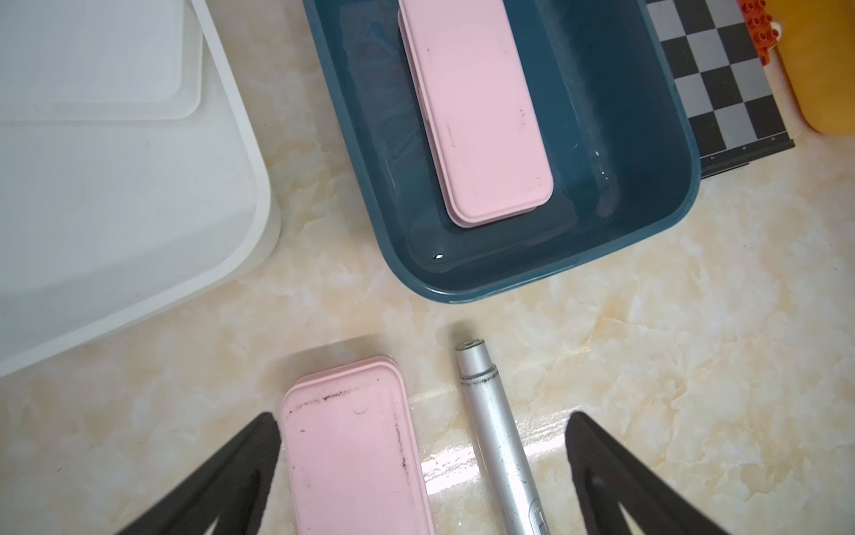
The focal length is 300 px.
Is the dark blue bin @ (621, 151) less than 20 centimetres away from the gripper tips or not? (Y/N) N
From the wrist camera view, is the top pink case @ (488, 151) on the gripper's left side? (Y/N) N
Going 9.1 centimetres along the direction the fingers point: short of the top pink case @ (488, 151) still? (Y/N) Y
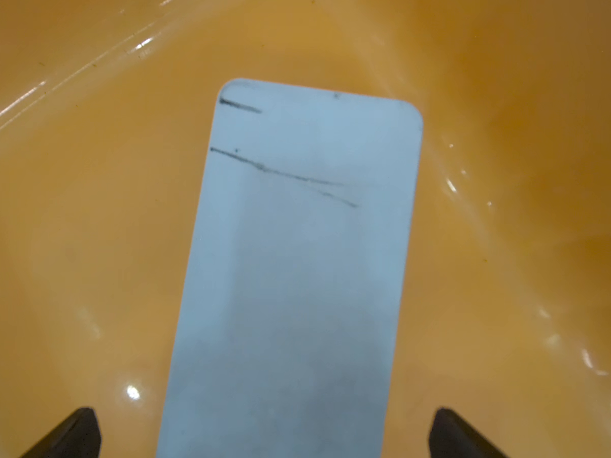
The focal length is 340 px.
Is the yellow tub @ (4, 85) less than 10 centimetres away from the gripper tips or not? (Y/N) N
